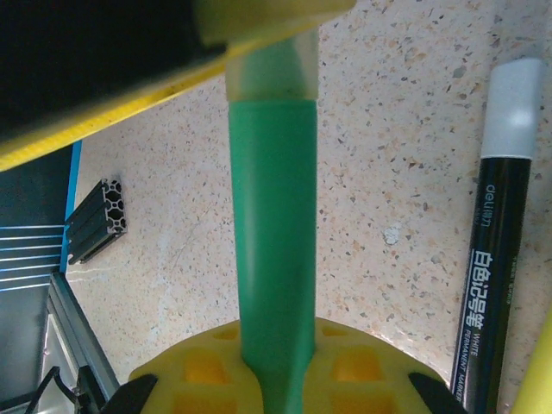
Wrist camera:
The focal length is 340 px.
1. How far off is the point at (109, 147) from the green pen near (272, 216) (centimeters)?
~39.3 cm.
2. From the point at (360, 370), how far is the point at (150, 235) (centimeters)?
~28.3 cm.
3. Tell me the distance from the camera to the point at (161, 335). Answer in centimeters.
~30.2 cm.
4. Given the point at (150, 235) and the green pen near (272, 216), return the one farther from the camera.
The point at (150, 235).
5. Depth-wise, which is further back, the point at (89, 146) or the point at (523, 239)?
The point at (89, 146).
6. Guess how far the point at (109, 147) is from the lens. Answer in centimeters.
~39.2 cm.
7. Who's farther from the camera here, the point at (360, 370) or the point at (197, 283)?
The point at (197, 283).
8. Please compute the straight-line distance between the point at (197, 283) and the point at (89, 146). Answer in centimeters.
~29.8 cm.
